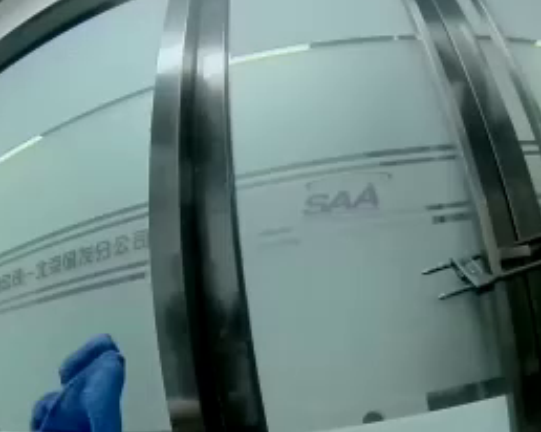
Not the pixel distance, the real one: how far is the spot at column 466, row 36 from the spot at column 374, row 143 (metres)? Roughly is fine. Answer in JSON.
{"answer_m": 0.55}
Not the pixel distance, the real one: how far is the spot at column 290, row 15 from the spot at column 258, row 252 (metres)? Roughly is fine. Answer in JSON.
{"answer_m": 0.83}
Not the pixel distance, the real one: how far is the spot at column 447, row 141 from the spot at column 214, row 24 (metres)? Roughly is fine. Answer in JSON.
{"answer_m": 0.87}
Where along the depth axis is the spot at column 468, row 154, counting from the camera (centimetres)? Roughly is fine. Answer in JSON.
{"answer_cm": 69}
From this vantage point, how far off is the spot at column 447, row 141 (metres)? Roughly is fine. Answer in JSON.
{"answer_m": 0.79}
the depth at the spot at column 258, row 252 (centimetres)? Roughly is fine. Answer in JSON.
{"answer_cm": 79}
